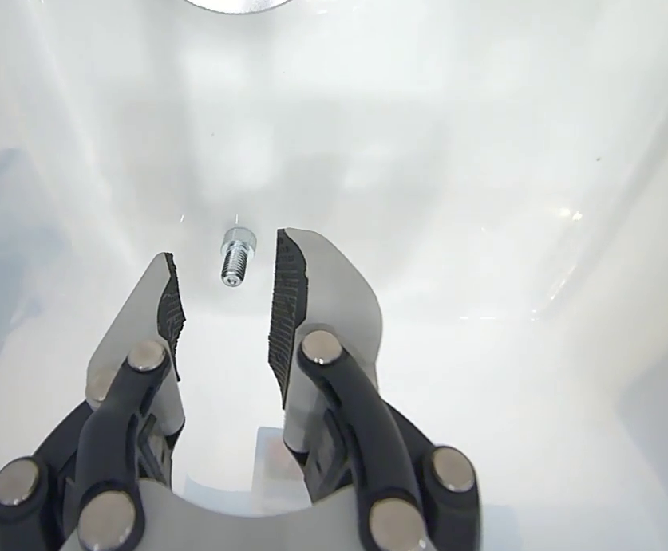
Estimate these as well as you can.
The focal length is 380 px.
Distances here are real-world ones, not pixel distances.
**Give me the direct distance from the point at <310, 399> to the point at <31, 119>.**
11.4 cm

**What's the distance between the point at <323, 278> and the point at <345, 494>?**
5.2 cm

**Distance of the point at <90, 13> from the lens?**
8.3 cm

**How far apart are the point at <362, 163> and the point at <460, 16> in real space, point to point?**
4.4 cm

